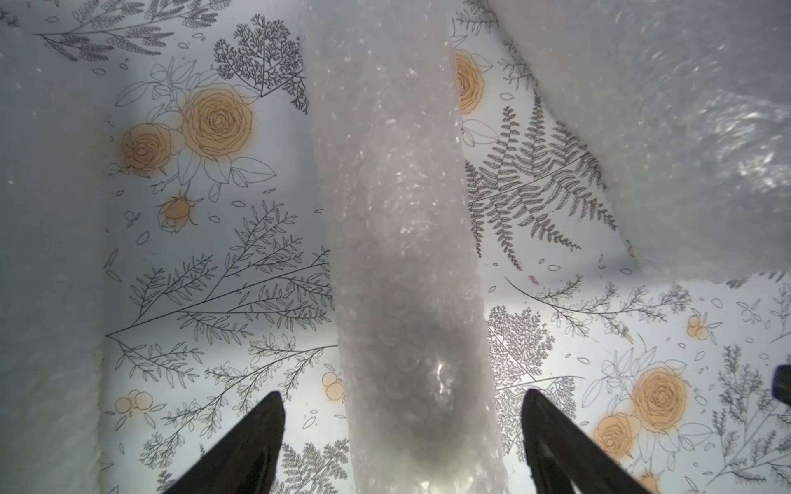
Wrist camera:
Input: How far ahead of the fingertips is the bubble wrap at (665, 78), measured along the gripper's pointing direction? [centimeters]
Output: 7.6
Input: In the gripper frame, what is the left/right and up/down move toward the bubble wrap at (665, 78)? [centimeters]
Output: right by 11.6 and up by 9.5
